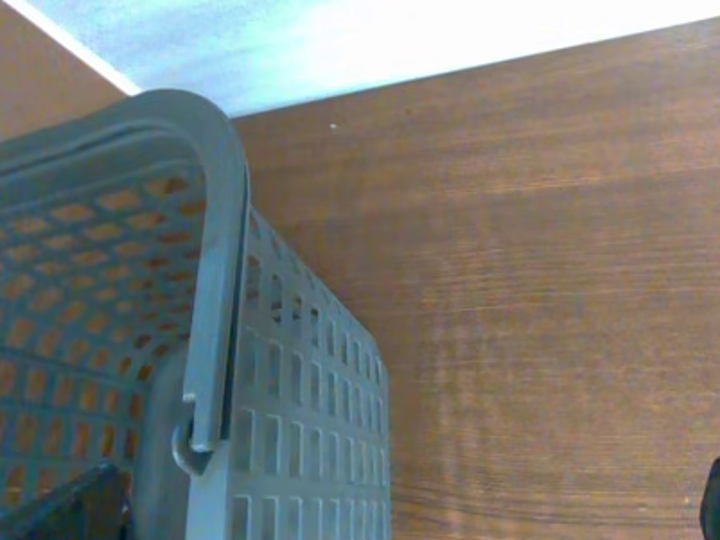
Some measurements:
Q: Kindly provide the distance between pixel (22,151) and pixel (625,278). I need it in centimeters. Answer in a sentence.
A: The straight-line distance between pixel (22,151) and pixel (625,278) is 40.5 cm.
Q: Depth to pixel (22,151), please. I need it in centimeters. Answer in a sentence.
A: The depth of pixel (22,151) is 31.6 cm.
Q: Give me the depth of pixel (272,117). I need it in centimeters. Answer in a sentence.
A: Pixel (272,117) is at a depth of 68.8 cm.
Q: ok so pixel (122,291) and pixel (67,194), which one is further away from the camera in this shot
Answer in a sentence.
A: Of pixel (122,291) and pixel (67,194), the camera is farther from pixel (122,291).
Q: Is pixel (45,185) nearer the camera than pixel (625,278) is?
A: yes
